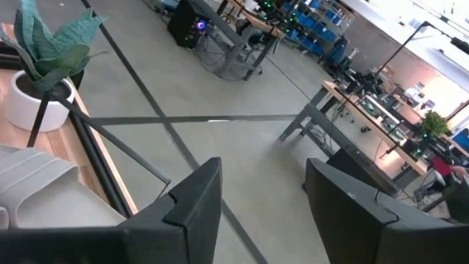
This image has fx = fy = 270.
the move, not forward, that aims the claw at the grey slide at [32, 184] in mm? Format: JSON Positive means right and down. Answer: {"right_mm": -270, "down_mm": 131}
Forward gap along the approach axis between gripper tips and the grey slide at [32, 184] in mm? Format: JSON Answer: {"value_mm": 182}
